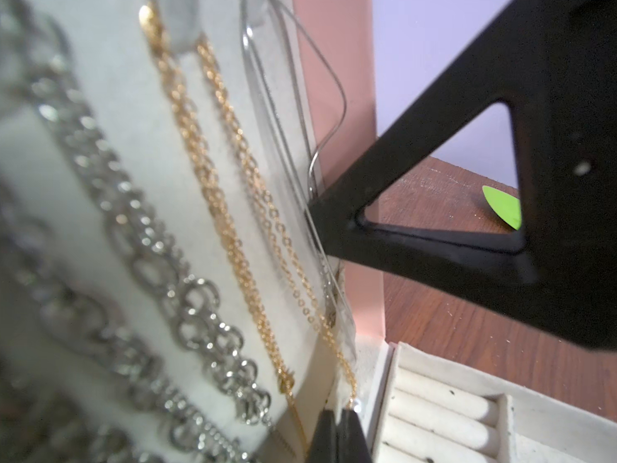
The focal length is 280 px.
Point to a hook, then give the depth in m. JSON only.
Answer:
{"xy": [248, 6], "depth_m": 0.068}

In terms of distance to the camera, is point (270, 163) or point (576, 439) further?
point (576, 439)

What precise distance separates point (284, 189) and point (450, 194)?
37.9 centimetres

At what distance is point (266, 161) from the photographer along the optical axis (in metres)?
0.081

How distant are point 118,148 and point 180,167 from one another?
11 mm

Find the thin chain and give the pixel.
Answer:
[344, 106]

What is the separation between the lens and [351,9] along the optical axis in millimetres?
80

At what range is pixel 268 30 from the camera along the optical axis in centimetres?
7.4

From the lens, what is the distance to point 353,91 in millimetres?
92

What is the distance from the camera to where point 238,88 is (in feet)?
0.235

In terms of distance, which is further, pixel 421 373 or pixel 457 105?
pixel 421 373

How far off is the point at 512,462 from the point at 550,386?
0.096m

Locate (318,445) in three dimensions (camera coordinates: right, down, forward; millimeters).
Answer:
(3, 54, 71)

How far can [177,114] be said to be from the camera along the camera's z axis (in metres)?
0.061

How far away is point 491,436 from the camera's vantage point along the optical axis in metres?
0.167

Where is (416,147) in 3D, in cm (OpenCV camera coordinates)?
(2.6, -1.9, 6.7)

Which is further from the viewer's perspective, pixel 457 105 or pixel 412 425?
pixel 412 425

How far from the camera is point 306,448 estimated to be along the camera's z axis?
9.9 cm
